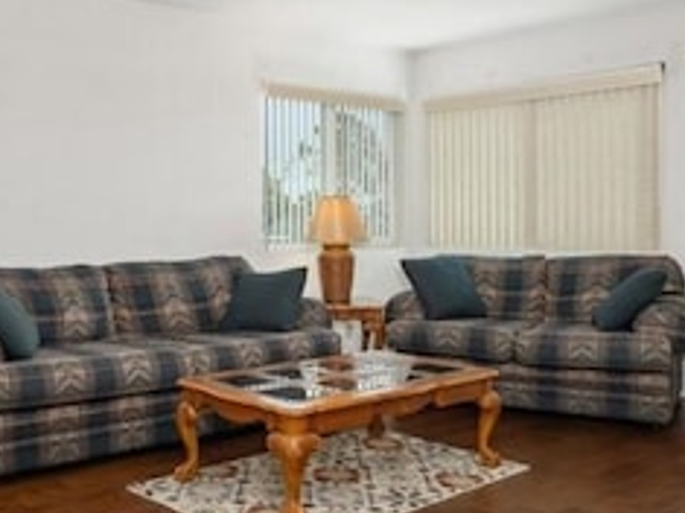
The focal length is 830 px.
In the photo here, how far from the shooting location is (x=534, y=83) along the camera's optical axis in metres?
6.17

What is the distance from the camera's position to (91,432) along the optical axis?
3.67 meters

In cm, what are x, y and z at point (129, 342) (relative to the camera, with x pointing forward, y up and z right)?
(428, -45, -114)

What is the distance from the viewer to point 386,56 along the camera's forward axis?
21.9 ft

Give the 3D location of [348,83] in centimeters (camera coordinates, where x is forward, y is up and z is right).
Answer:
(639, 134, 1)

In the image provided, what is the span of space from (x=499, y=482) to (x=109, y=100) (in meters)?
3.07

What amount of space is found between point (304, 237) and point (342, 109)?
1.10 meters

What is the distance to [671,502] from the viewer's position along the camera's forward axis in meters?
3.53

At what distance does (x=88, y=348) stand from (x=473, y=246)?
3444mm

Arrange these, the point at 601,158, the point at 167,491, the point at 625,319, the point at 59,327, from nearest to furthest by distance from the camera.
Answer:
1. the point at 167,491
2. the point at 59,327
3. the point at 625,319
4. the point at 601,158

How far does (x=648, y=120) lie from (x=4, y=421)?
14.4ft

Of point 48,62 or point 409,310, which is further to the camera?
point 409,310

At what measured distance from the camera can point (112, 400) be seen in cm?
373

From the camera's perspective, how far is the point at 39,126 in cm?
455

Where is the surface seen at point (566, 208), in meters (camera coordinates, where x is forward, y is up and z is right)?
(6.09, 0.35, 1.52)

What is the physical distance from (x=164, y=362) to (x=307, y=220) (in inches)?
101

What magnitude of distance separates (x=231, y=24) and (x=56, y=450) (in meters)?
3.20

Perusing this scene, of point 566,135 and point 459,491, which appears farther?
point 566,135

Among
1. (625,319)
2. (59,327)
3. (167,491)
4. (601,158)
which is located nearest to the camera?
(167,491)

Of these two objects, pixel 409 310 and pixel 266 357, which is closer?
pixel 266 357

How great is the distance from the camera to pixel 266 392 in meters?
3.31

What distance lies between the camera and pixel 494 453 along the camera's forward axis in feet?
13.2

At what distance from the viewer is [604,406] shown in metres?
4.85
